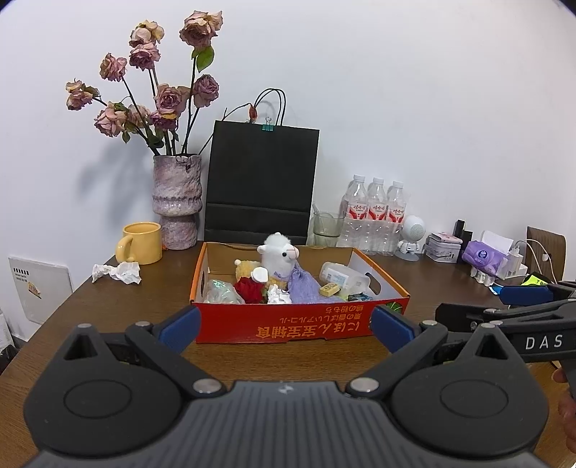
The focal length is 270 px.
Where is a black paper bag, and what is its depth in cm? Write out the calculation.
Pixel: (261, 184)
Endpoints: (207, 180), (313, 190)
Span in pixels = sqrt((313 - 207)^2 + (190 - 180)^2) = 106 px
True span: about 25.2 cm
Distance = focal length * true span / span in pixels = 270 * 25.2 / 106 = 64.2 cm
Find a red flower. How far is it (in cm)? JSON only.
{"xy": [249, 291], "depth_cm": 43.1}
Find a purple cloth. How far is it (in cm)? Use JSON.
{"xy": [302, 288], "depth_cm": 42.9}
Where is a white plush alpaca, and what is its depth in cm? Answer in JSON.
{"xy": [279, 254], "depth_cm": 43.9}
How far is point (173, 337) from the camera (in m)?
0.104
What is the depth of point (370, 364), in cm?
33.7
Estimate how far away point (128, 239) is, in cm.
51.1
